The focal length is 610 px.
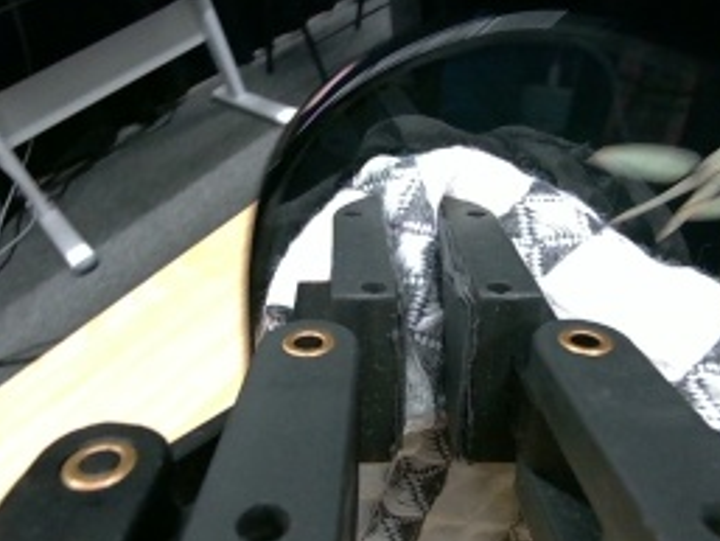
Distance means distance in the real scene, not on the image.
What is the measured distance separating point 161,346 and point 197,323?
1.14 inches

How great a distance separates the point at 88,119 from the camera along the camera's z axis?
2.101 meters

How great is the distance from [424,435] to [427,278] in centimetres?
2.5

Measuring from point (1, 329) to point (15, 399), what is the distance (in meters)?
1.343

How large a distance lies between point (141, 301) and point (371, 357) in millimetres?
426

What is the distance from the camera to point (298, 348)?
0.075 metres

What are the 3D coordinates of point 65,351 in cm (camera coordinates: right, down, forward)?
(-21.6, 6.0, 44.8)

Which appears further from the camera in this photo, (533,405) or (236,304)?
(236,304)

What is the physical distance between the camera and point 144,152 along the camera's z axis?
82.89 inches

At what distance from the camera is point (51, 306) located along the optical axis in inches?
62.91

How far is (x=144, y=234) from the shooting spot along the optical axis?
174.4cm

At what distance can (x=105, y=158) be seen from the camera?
214.6cm

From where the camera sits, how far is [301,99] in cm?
210.2

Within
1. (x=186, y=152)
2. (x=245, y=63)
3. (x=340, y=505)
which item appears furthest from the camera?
(x=245, y=63)

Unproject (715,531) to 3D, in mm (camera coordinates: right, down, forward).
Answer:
(30, 22, 51)

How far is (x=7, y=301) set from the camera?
1.657 m

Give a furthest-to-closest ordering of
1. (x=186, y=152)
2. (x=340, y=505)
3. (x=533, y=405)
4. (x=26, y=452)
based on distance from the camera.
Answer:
(x=186, y=152), (x=26, y=452), (x=533, y=405), (x=340, y=505)

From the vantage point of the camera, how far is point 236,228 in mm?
511

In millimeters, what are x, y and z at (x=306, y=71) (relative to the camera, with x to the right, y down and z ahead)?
(-197, -740, 2258)

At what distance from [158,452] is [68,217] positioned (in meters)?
2.061

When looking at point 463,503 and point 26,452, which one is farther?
point 26,452

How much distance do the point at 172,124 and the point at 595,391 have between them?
2327mm

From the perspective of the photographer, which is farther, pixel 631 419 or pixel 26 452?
pixel 26 452
